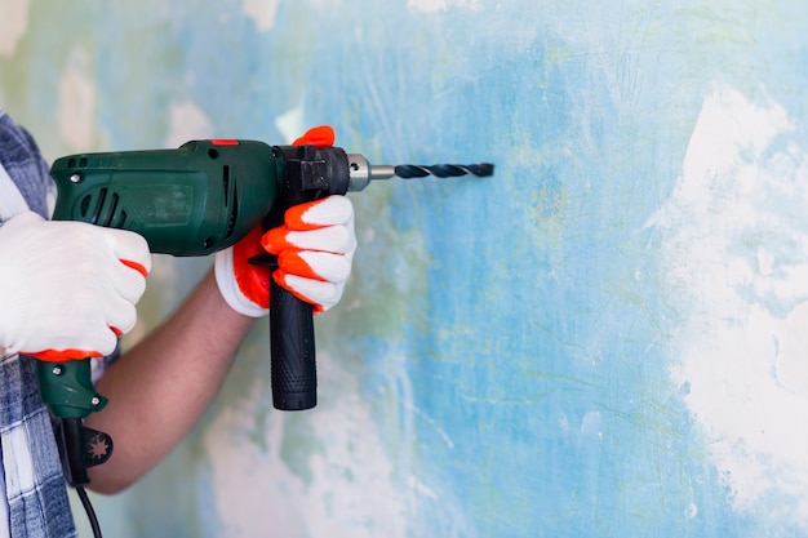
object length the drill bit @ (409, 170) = 12.3 centimeters
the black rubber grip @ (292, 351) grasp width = 3.5 centimeters
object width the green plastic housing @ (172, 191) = 8.4 centimeters
